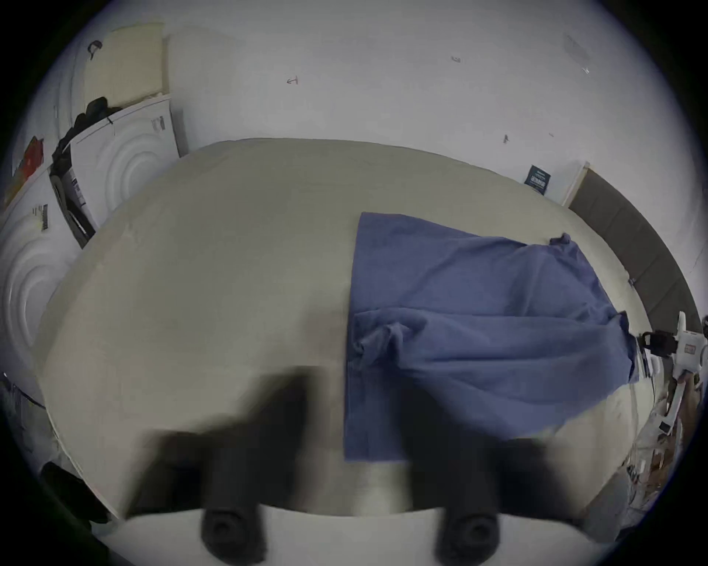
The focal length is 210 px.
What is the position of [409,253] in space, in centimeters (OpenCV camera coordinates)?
(6.7, -3.8, 24.9)

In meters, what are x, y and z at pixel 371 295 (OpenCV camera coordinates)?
(0.017, 0.012, 0.212)

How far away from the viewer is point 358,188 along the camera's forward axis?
0.39 meters

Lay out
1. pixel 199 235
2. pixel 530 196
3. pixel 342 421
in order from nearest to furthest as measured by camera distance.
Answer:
pixel 342 421
pixel 199 235
pixel 530 196

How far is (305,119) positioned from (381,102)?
33.3 centimetres

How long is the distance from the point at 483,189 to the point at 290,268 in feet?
2.01

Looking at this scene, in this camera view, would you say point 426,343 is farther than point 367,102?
No

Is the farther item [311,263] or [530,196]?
[530,196]

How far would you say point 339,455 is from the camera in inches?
4.75

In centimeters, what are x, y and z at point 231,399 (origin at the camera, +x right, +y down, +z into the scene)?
(-10.4, 9.8, 13.9)

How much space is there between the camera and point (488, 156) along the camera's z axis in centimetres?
74.4

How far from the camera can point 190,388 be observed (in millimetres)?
136

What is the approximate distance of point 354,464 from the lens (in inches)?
4.59

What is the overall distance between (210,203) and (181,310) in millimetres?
255

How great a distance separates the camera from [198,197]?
348mm

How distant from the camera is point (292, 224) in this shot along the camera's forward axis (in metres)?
0.29

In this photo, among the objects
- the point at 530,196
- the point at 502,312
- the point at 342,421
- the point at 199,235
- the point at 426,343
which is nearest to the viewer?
the point at 342,421

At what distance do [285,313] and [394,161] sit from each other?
572 mm

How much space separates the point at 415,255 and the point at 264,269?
181mm

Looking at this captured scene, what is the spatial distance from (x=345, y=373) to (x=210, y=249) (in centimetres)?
24.5

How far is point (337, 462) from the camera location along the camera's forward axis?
0.383 feet

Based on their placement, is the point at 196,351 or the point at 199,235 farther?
the point at 199,235

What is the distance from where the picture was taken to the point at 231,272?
0.738ft
